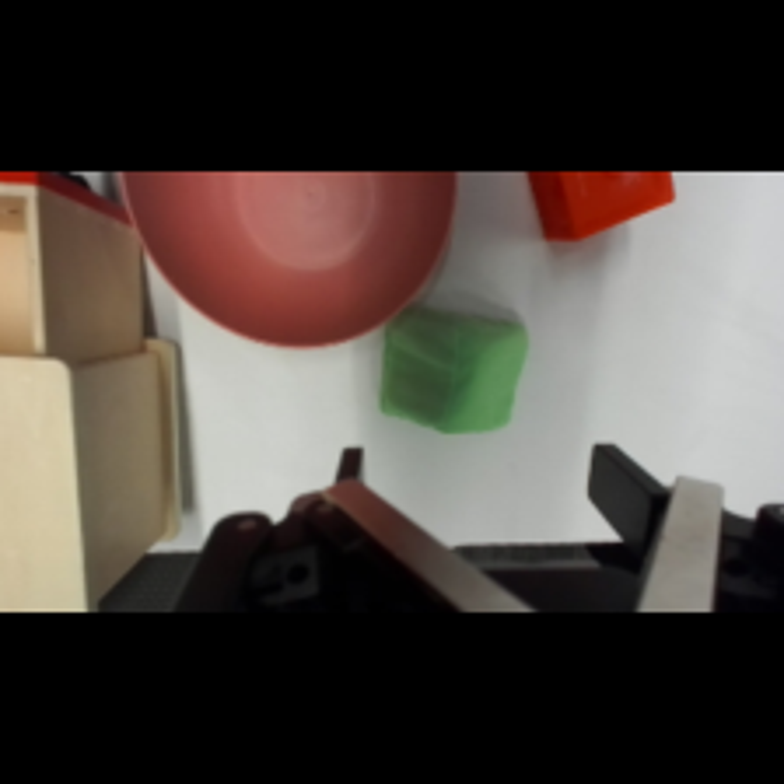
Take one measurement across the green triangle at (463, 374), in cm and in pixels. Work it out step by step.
Real span ≈ 8.8 cm
Edges: (385, 362), (516, 383)
Apparent span = √((516 - 385)² + (383 - 362)²) = 133 px
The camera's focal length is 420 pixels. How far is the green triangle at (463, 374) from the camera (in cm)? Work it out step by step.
Distance from the camera = focal length · real span / apparent span = 420 · 8.8 / 133 = 27.8 cm
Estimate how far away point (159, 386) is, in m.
0.30
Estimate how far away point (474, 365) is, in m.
0.26
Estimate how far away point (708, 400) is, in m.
0.32
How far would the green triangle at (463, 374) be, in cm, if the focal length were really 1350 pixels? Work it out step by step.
Distance from the camera = focal length · real span / apparent span = 1350 · 8.8 / 133 = 89.3 cm
